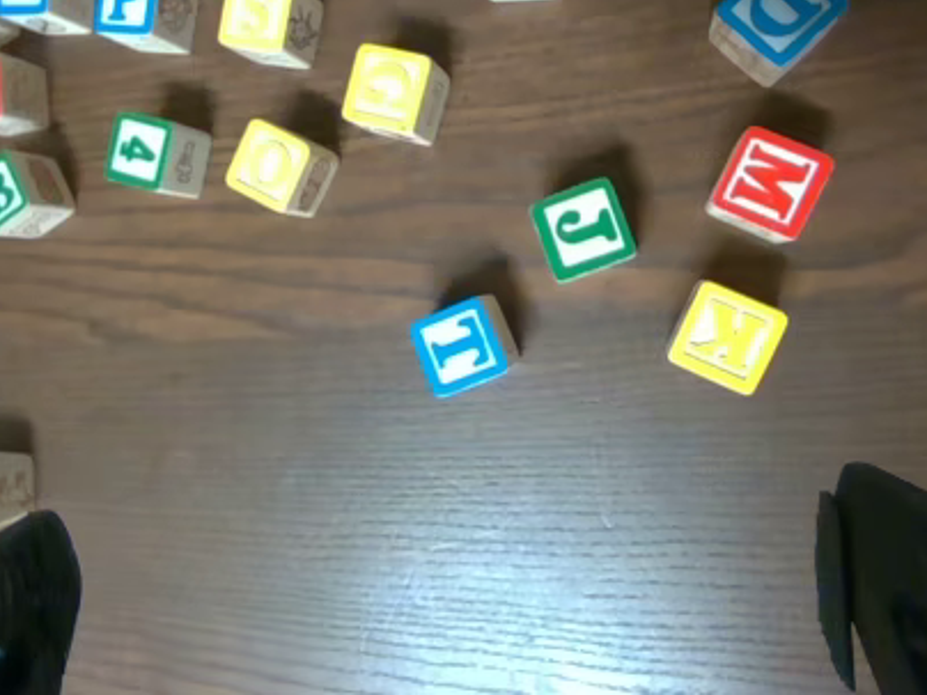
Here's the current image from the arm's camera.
**Confirm or deny: the yellow block at (x=733, y=329) is wider than 2 cm. (yes/no)**
yes

**What distance is there between the cube at (x=274, y=8) and the yellow block at (x=733, y=329)? (in cm) Reply in plain English.**
Straight-line distance, the cube at (x=274, y=8) to the yellow block at (x=733, y=329): 21.2 cm.

**Work out whether the cube at (x=274, y=8) or the yellow block at (x=733, y=329) is the more distant one. Use a full sentence.**
Checking the cube at (x=274, y=8) against the yellow block at (x=733, y=329), the farther from the camera turns out to be the cube.

